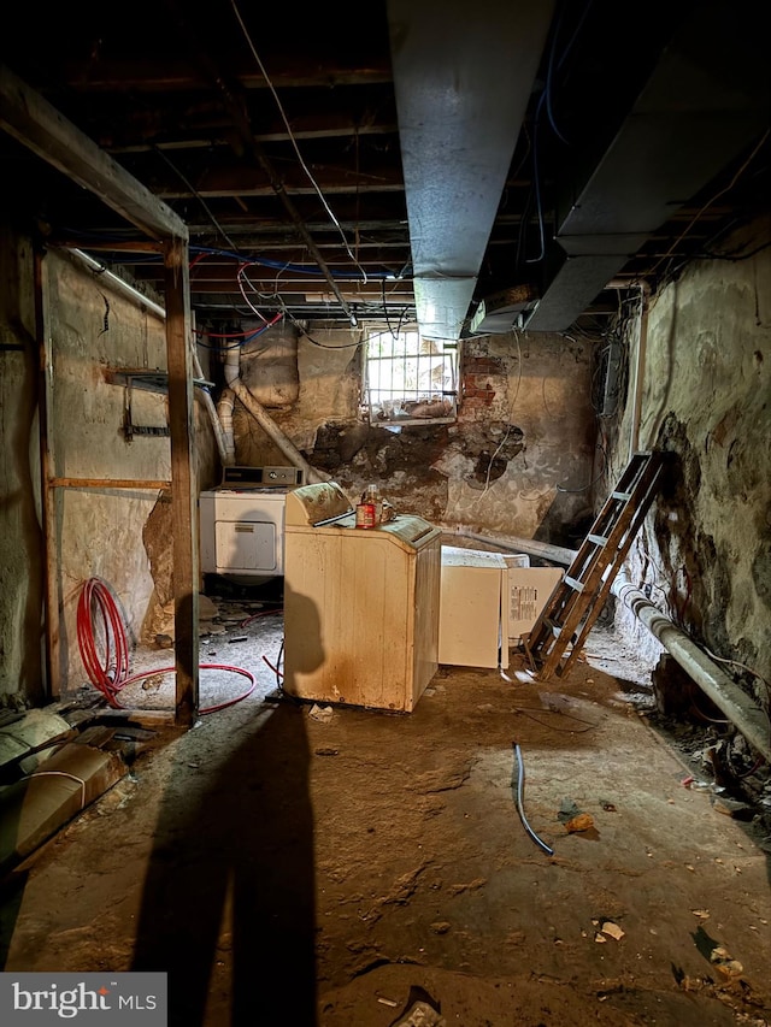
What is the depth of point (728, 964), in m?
1.393
